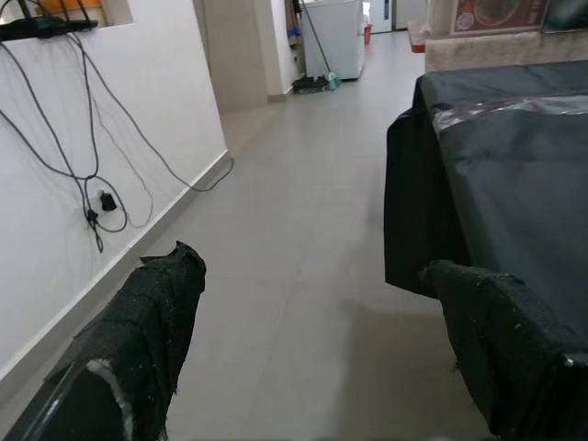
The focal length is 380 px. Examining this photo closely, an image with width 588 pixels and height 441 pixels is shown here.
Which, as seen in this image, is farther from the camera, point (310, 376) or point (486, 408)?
point (310, 376)

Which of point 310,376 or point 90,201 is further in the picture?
point 90,201

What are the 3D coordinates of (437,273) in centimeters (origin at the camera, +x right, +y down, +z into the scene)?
(3.9, 1.5, 10.3)

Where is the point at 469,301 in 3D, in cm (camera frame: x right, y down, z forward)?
(3.9, 1.9, 8.5)

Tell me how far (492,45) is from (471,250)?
32.10 inches

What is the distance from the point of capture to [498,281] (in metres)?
0.077

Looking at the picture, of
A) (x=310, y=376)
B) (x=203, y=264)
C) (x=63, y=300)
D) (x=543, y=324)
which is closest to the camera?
(x=543, y=324)

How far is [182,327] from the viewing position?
8.5cm

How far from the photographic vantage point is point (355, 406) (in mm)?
845

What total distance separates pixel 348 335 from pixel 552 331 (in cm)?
99.4

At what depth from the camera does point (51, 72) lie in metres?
1.073

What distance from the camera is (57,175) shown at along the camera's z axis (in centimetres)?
110.5

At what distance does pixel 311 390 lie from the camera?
2.912 feet

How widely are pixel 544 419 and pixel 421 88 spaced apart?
59.9 cm

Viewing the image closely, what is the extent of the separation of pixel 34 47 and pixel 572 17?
1.320 m

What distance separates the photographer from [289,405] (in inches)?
34.06

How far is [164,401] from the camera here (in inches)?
3.02

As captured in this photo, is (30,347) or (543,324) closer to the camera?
(543,324)

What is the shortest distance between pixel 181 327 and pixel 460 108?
429 millimetres

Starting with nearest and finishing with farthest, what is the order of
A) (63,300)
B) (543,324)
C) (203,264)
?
1. (543,324)
2. (203,264)
3. (63,300)

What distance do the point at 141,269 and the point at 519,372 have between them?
0.079 m

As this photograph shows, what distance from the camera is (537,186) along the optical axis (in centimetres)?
26.4

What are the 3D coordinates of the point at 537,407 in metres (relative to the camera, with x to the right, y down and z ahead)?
(0.041, 0.032, 0.064)
